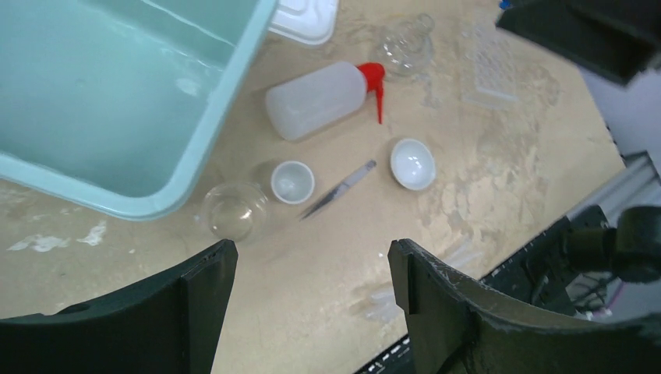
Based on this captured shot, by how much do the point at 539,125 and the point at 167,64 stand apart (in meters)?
0.547

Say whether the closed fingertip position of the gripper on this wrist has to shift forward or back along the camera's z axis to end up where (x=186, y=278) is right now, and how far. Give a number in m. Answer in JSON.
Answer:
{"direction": "back", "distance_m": 0.051}

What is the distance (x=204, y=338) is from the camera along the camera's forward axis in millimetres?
111

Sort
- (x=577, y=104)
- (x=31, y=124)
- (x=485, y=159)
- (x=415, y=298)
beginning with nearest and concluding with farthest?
1. (x=415, y=298)
2. (x=31, y=124)
3. (x=485, y=159)
4. (x=577, y=104)

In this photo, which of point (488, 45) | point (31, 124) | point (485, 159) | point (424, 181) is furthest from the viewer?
point (488, 45)

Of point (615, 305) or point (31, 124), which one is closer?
point (31, 124)

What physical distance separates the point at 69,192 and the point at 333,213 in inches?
9.99

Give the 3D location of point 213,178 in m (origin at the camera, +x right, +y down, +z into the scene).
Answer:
(-0.127, -0.012, 0.350)

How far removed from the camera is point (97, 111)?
319 millimetres

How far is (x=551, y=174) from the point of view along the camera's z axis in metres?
0.533

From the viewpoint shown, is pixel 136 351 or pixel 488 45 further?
pixel 488 45

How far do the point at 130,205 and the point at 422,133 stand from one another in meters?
0.366

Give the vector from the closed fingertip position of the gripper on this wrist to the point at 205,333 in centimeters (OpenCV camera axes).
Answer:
(-3.6, 2.3, -3.7)

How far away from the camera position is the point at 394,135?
0.439m

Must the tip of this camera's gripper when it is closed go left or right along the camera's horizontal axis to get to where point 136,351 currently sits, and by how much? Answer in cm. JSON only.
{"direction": "left", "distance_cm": 3.6}

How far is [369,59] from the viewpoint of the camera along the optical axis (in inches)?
17.59

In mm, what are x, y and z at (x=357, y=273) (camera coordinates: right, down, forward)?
(25, 96, 388)

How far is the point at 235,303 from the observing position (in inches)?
13.24

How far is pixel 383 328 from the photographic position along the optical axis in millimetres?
387

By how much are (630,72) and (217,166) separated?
13.23 inches

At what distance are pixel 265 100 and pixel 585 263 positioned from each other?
485 mm

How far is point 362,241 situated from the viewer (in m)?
0.397

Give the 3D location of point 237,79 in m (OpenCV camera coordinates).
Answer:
(-0.066, -0.074, 0.225)

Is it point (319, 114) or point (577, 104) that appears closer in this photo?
point (319, 114)

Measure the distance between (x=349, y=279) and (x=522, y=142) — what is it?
0.356 m

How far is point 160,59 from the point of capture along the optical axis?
0.347 metres

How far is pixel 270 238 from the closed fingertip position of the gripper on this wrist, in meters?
0.222
